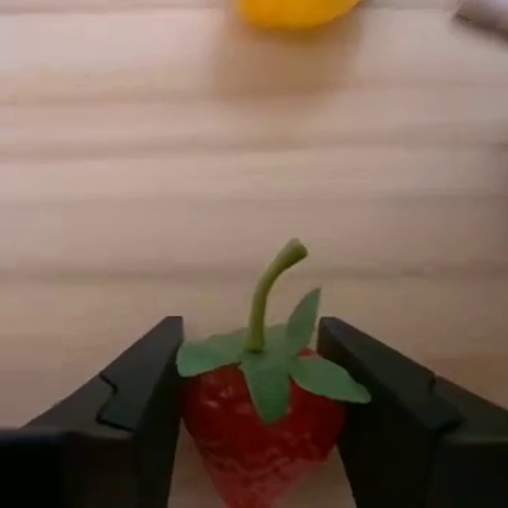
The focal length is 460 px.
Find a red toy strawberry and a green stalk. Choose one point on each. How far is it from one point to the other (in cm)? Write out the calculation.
Red toy strawberry: pixel (265, 392), depth ≈ 8.2 cm
Green stalk: pixel (294, 253), depth ≈ 9.5 cm
Gap across the image ≈ 2.6 cm
Depth gap = 9.5 − 8.2 = 1.3 cm
Distance = √(gap across the image² + depth gap²) = √(2.6² + 1.3²) = 2.9 cm
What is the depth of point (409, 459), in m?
0.069
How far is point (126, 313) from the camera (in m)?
0.117
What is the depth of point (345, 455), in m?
0.094
